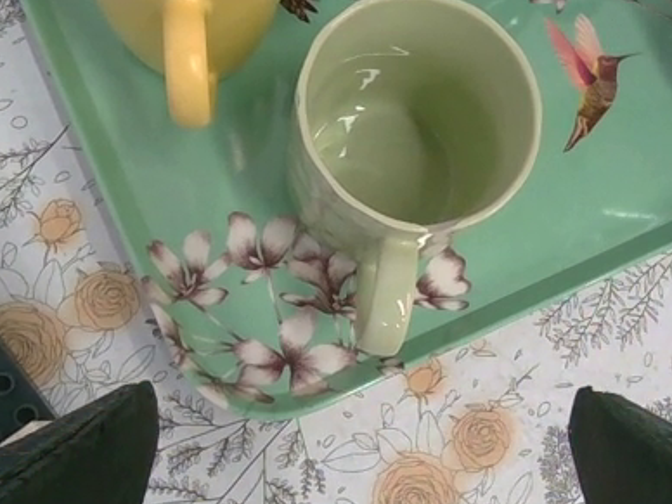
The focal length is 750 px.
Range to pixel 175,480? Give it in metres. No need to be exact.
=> approximately 0.31 metres
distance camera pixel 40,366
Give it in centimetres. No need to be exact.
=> approximately 31 centimetres
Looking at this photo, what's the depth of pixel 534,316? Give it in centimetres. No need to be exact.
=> approximately 35 centimetres
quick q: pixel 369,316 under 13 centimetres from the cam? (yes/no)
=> no
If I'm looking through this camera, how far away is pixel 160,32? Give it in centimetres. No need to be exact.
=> approximately 27 centimetres
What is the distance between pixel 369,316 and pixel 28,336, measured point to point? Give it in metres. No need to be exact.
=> approximately 0.15 metres
